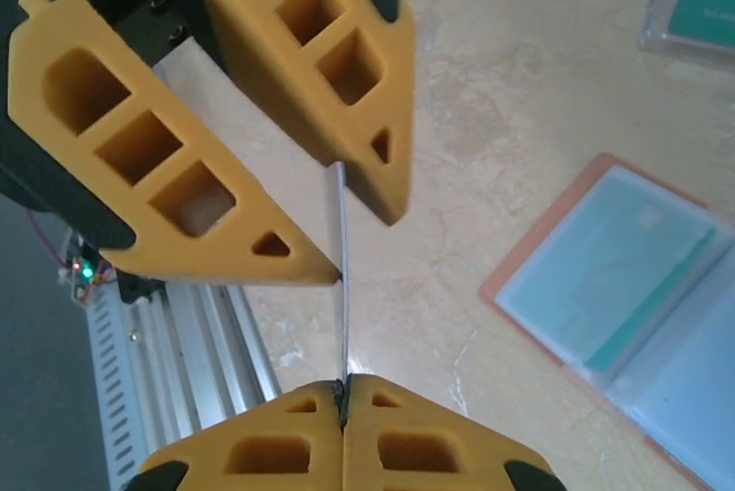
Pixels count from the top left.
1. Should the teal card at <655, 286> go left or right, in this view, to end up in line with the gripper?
Left
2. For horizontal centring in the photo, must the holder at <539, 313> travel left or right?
Left
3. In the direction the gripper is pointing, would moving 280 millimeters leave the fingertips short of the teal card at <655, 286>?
No
